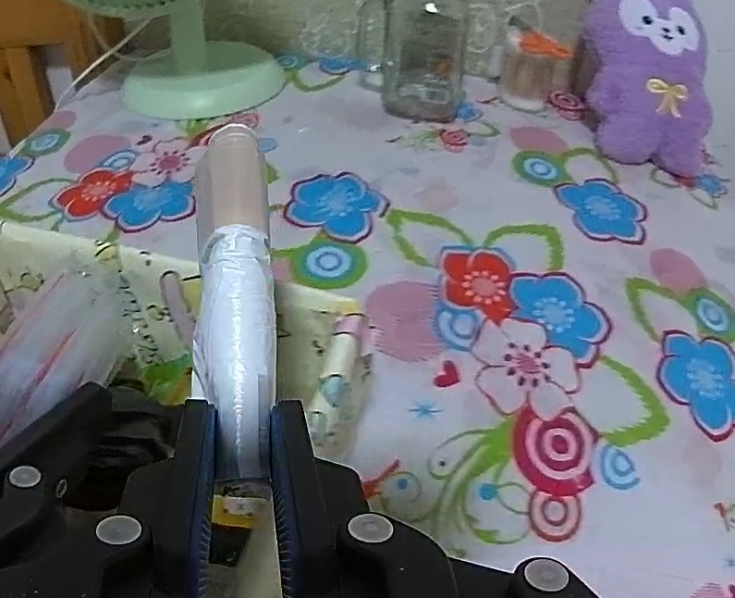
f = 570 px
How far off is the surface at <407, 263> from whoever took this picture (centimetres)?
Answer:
37.1 cm.
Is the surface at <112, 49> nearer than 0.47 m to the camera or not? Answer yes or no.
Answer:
No.
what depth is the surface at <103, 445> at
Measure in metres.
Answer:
0.151 m.
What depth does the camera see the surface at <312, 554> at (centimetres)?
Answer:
7.6 cm.
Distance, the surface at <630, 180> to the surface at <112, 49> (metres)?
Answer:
0.612 m.
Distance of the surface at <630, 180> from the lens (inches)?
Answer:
18.7 in.
